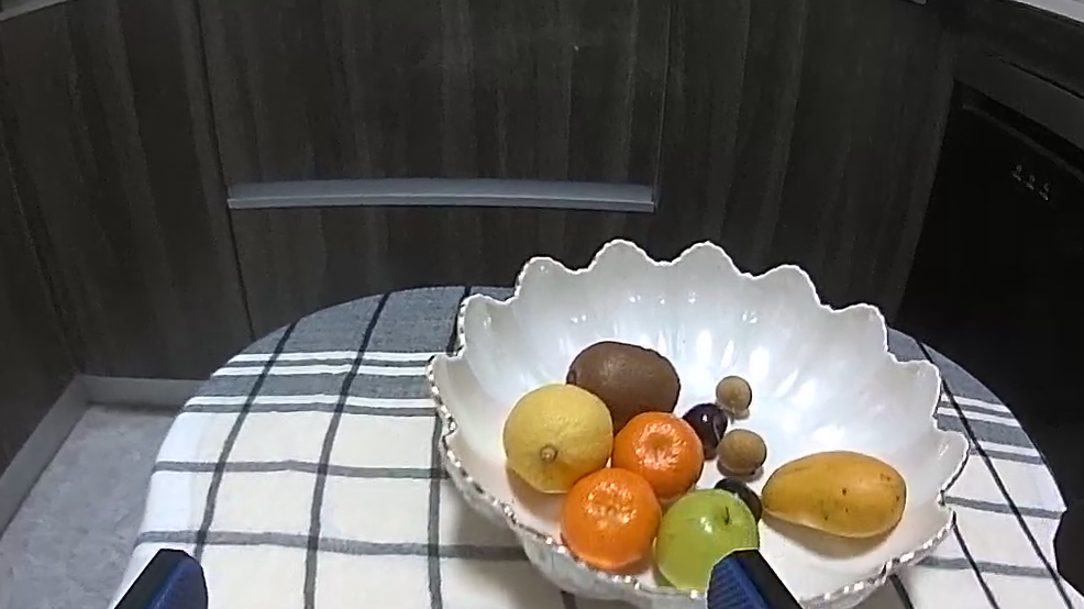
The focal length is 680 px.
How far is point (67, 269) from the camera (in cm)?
98.0
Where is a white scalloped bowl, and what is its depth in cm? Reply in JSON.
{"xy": [818, 351], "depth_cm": 38.8}
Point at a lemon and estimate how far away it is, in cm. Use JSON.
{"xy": [556, 439], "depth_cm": 30.4}
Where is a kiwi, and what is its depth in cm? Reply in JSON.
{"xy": [622, 373], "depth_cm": 34.9}
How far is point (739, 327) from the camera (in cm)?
42.1
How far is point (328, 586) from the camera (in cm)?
30.8
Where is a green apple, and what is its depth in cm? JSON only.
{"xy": [705, 538], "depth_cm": 26.7}
